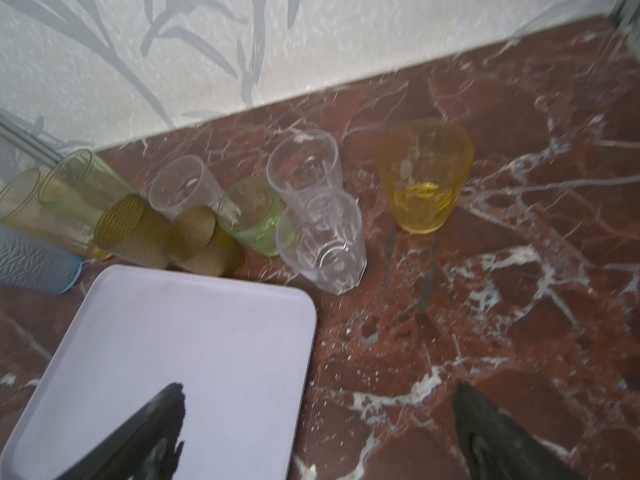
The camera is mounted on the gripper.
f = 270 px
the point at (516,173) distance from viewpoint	12 inches.
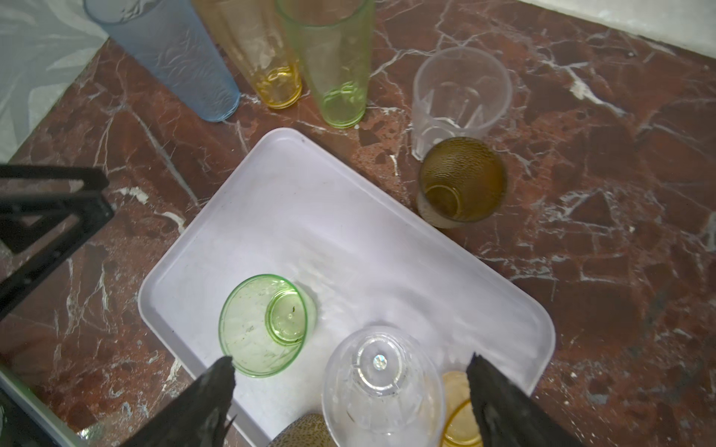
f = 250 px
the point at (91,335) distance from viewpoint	12 inches.
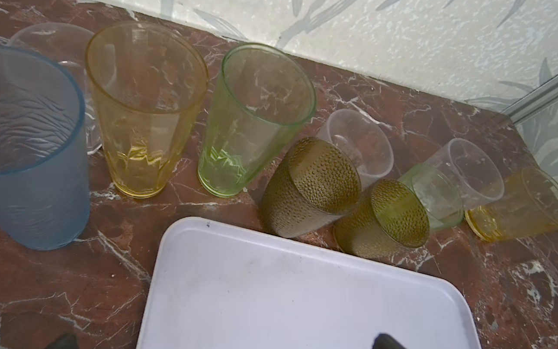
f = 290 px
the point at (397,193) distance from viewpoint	14 inches.
